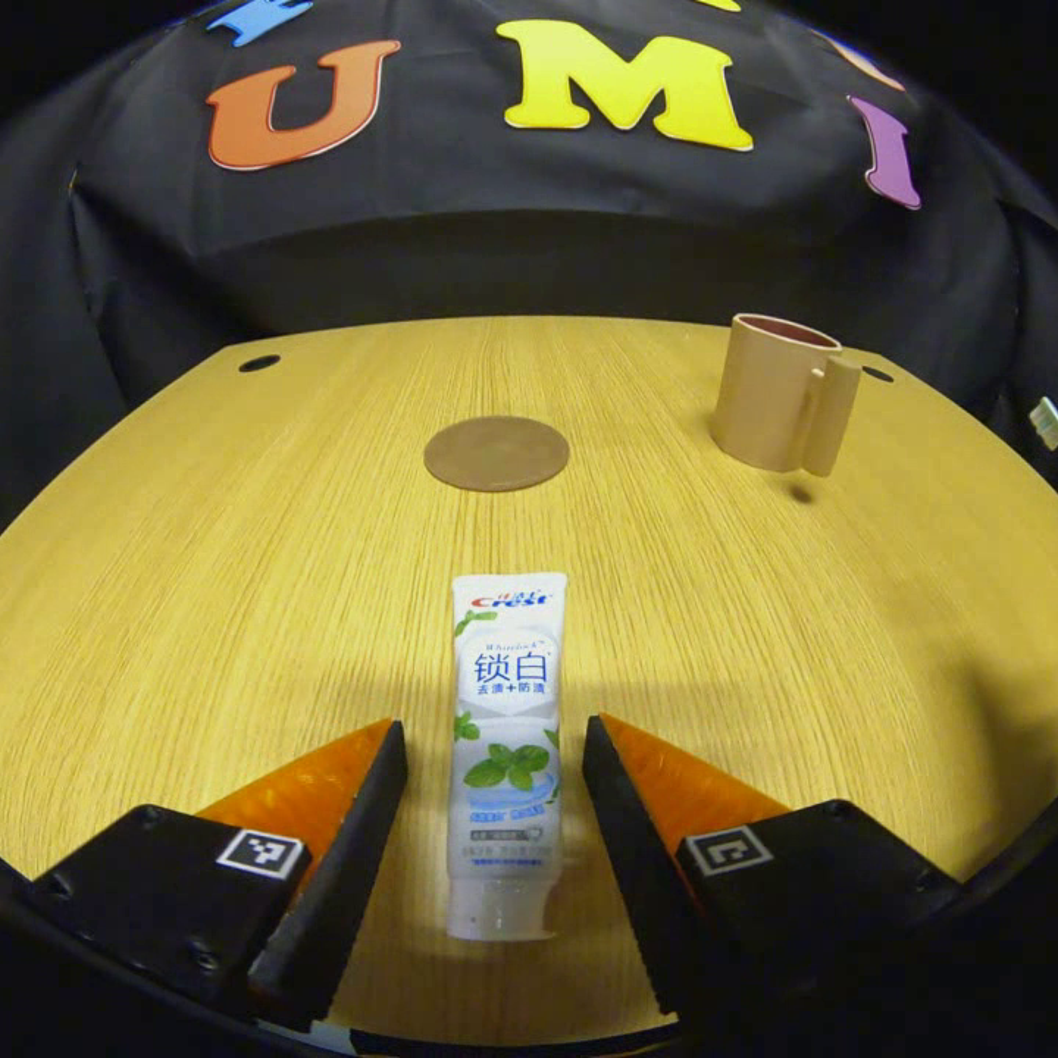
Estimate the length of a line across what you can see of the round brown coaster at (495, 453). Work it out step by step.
Real size ≈ 9.0 cm
Opposite edges: (425, 454), (567, 454)
Size in the image = 567 − 425 = 142 px
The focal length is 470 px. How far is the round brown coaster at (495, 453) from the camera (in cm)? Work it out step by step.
Distance from the camera = focal length × real size ÷ size in the image = 470 × 9.0 ÷ 142 = 29.8 cm
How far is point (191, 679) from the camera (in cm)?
16.7
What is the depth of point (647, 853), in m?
0.080
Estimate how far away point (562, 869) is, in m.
0.115
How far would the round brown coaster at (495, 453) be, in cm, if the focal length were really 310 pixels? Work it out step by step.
Distance from the camera = focal length × real size ÷ size in the image = 310 × 9.0 ÷ 142 = 19.6 cm
